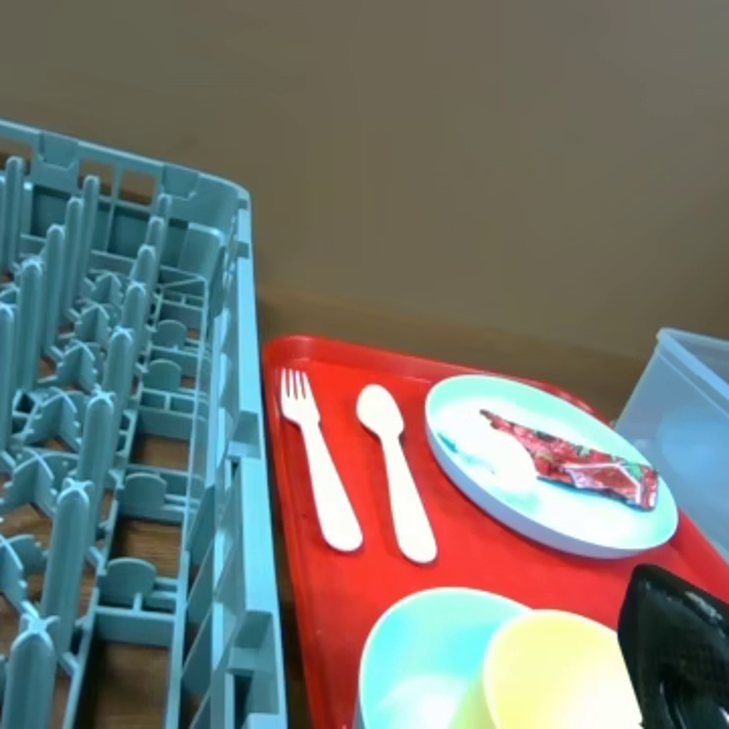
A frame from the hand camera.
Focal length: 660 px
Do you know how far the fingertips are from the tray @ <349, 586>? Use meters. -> I'd put it at 0.24 meters.
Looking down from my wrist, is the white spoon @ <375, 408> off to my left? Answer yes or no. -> no
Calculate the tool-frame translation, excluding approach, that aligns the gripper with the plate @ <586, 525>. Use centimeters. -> The in-plane displacement from the gripper axis to the plate @ <586, 525> amounts to 18 centimeters to the right and 21 centimeters down.
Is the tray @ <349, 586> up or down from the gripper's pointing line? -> For pointing at the tray @ <349, 586>, the required vertical shift in the gripper's own frame is down.
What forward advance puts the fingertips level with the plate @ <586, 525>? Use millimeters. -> The plate @ <586, 525>: 266 millimeters.
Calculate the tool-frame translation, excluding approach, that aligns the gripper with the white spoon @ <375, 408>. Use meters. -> Shift 0.05 meters to the right and 0.16 meters down.
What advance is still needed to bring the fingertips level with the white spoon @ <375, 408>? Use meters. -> I'd say 0.33 meters.
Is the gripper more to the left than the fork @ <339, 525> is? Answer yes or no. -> yes
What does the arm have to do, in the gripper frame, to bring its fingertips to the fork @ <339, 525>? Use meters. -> The hand-frame displacement from the fingertips to the fork @ <339, 525> is 0.02 meters to the right, 0.16 meters down and 0.21 meters forward.
